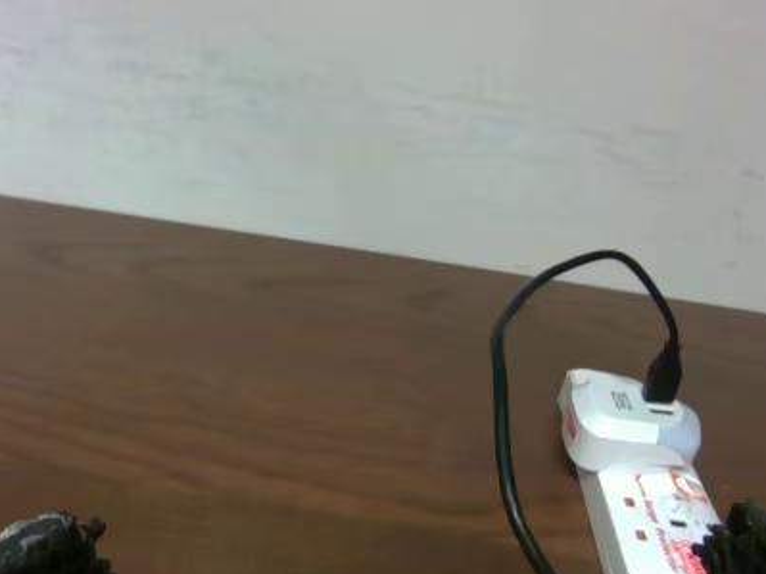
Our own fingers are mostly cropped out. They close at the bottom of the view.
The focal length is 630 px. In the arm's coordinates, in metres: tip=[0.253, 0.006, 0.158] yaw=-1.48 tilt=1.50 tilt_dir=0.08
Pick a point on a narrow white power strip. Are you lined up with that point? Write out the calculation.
Narrow white power strip: at (632, 440)
Spot straight below the gripper: below the picture
Gap right in the picture ≈ 0.145 m
Gap up in the picture ≈ 0.208 m
Picture right, in the arm's axes = (cos(yaw), sin(yaw)) = (cos(-1.48), sin(-1.48)) = (0.091, -0.996)
Picture up, in the arm's axes = (-sin(yaw), cos(yaw)) = (0.996, 0.091)
Move = gap right × picture right + gap up × picture up = 0.145 × (0.091, -0.996) + 0.208 × (0.996, 0.091) = (0.220, -0.125) m
Target = tip + move = (0.253, 0.006) + (0.220, -0.125) = (0.473, -0.119) m
Distance to move = √(0.220² + (-0.125)²) = 0.253 m
Lined up (within 0.02 m)? 0.253 ≥ 0.02, so no
